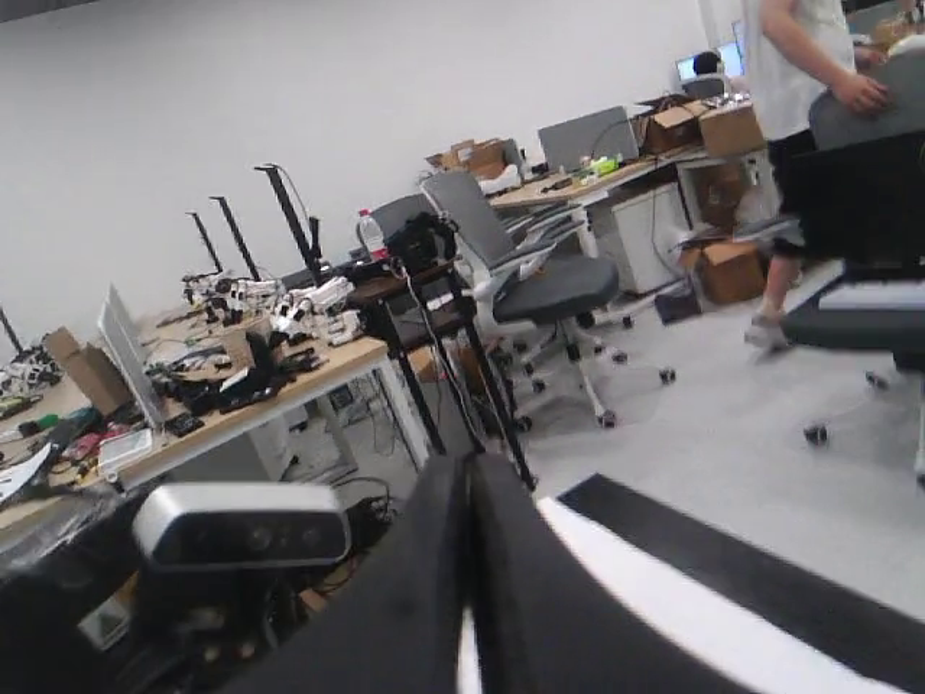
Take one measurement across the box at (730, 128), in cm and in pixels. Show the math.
Actual span ≈ 21.6 cm
Opposite edges: (725, 108), (737, 154)
Span in the image = sqrt((737 - 725)^2 + (154 - 108)^2) = 48 px
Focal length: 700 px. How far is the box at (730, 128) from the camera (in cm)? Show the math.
Distance = focal length * actual span / span in the image = 700 * 21.6 / 48 = 315.0 cm
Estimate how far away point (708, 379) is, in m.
2.711
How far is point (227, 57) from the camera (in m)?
4.688
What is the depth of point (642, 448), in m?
2.395
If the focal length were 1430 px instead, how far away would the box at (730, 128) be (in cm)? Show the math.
Distance = focal length * actual span / span in the image = 1430 * 21.6 / 48 = 643.5 cm
